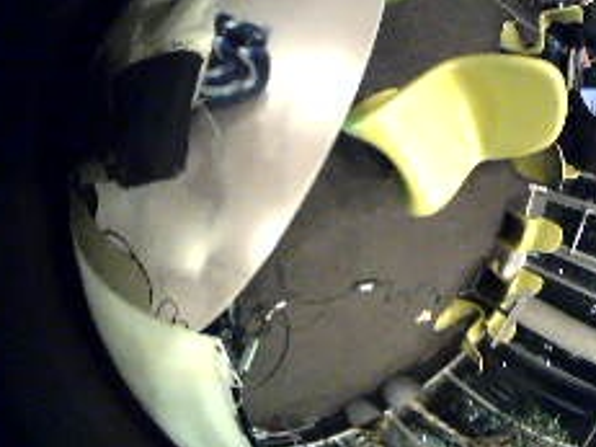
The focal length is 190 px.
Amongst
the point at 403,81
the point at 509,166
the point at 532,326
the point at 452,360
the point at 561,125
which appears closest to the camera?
the point at 561,125

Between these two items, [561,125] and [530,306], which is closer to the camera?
[561,125]

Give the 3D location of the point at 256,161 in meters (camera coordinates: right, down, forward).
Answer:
(-0.045, -0.059, 0.209)

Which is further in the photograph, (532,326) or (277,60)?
(532,326)

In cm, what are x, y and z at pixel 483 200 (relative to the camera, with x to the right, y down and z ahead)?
(171.2, -16.8, 125.1)

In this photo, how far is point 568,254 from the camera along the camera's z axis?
2.985 ft

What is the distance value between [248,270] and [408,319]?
78.57 inches

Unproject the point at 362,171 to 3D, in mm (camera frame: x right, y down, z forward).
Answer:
(333, -280, 1014)

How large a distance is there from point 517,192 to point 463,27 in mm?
2220

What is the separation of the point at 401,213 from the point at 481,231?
4.090 ft

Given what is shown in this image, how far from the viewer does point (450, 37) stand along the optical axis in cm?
63.7

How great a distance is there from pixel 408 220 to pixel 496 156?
0.770m

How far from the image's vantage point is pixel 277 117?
19.4 cm

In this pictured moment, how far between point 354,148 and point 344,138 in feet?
0.260

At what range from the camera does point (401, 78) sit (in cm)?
78.9

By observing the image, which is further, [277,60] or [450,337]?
[450,337]

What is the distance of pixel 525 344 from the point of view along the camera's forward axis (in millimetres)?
2844

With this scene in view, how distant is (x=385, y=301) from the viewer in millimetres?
1469

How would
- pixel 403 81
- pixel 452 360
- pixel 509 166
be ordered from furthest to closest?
pixel 452 360 > pixel 509 166 > pixel 403 81

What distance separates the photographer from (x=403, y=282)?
143.0 cm

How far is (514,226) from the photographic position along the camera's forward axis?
1289 millimetres

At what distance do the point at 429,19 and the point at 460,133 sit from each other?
0.907 metres

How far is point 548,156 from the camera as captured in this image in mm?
328
